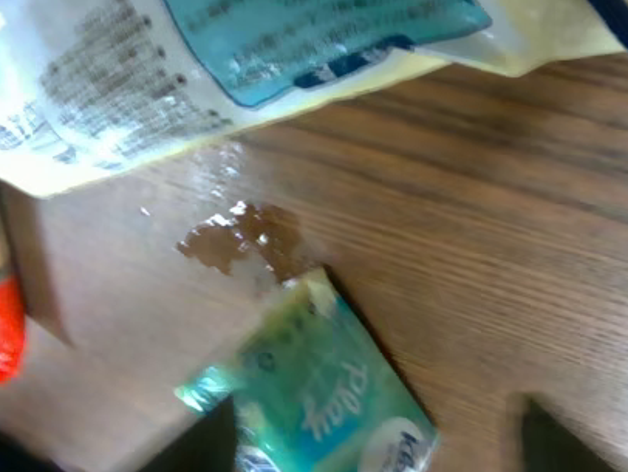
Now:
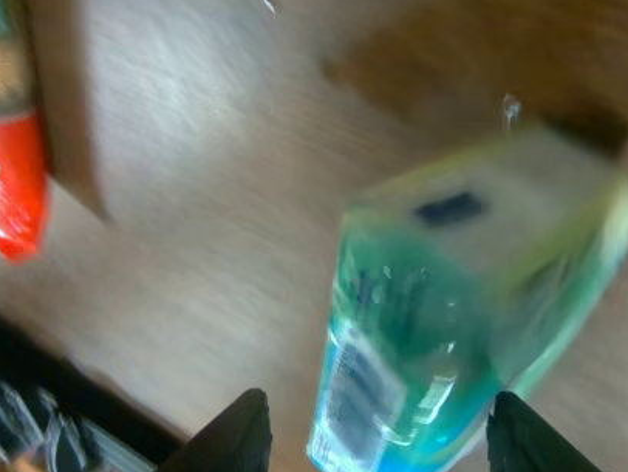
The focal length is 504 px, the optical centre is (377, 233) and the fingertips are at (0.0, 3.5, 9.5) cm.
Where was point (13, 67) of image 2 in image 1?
out of view
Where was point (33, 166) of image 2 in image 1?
[14, 312]
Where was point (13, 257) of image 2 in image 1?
out of view
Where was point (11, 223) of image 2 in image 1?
out of view
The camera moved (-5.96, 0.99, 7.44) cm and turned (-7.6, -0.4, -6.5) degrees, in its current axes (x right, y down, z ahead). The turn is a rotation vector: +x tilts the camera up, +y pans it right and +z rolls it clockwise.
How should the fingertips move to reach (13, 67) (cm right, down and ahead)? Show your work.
In image 1: out of view, so can't triangulate
Depth ≈ 15.2 cm
Right of the camera ≈ -11.1 cm
Down from the camera ≈ -5.1 cm
From the fingertips = (right, down, depth) - fingertips = (-11.1, -5.1, 15.2) - (0.0, 3.5, 9.5) = (-11.1, -8.6, 5.7) cm
Is that point where the fingertips would close? no
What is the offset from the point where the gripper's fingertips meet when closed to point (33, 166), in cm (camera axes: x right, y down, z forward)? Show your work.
In image 1: (14, 312)
Lens distortion: small
Corrected for the turn = (14, 312) rotated by (7.6, 0.4, 6.5) degrees = (19, 204)
Parallax in y = 204 - 166 = 38 px
Pixels from centre = 204 - 233 = -29 px
Depth = (focal length × move down - pixels from centre × move ahead) / parallax = (504 × 0.99 - (-29) × 7.44) / 38 = (498.96 - (-215.76)) / 38 = 714.72 / 38 = 18.8 cm
Right of the camera ≈ -13.0 cm
Down from the camera ≈ -2.5 cm
From the fingertips = (right, down, depth) - fingertips = (-13.0, -2.5, 18.8) - (0.0, 3.5, 9.5) = (-13.0, -6.0, 9.3) cm
Is that point where the fingertips would close? no
